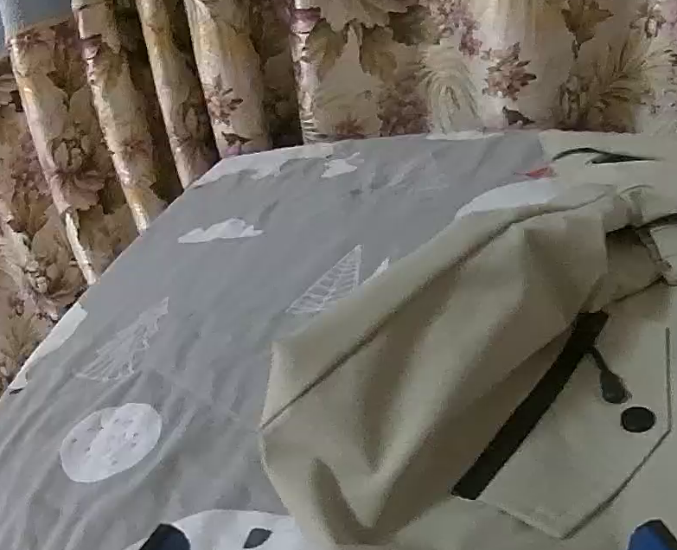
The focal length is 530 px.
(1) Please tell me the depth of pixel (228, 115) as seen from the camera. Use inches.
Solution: 24.8
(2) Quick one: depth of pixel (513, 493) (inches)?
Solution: 6.1
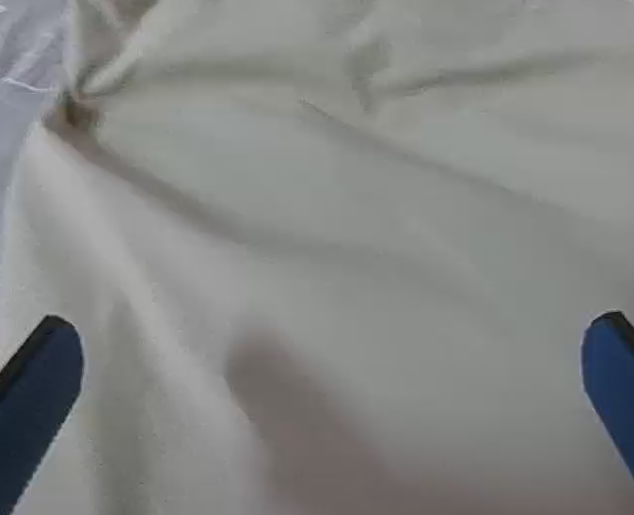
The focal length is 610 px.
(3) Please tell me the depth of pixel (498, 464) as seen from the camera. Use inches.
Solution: 6.3
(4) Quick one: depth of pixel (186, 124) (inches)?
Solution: 8.5
